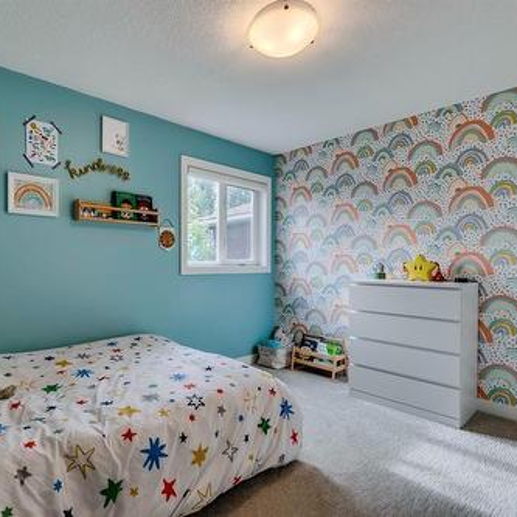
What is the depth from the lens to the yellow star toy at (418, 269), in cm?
292.0
